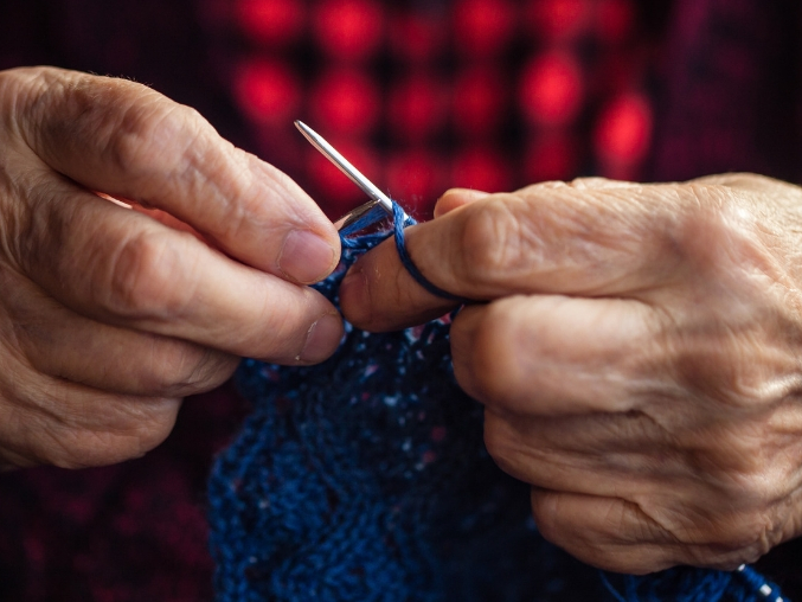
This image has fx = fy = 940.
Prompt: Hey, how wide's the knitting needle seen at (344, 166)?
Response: 0.003m

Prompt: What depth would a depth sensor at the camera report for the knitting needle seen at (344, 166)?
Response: 0.224m

